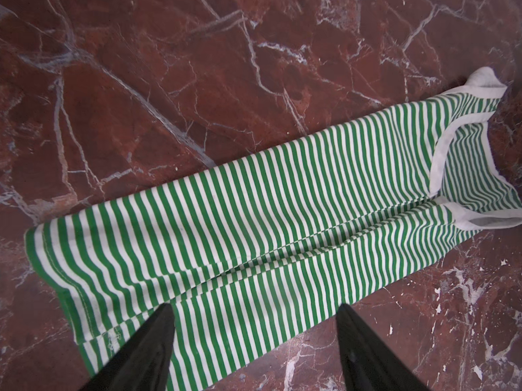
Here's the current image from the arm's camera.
Query: Does the end effector need a leftward or rightward shift to align with the green-and-white striped garment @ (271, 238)?
Result: right
Query: How far should I advance the hand so its fingertips are level with the green-and-white striped garment (cm)?
Result: 11.8 cm
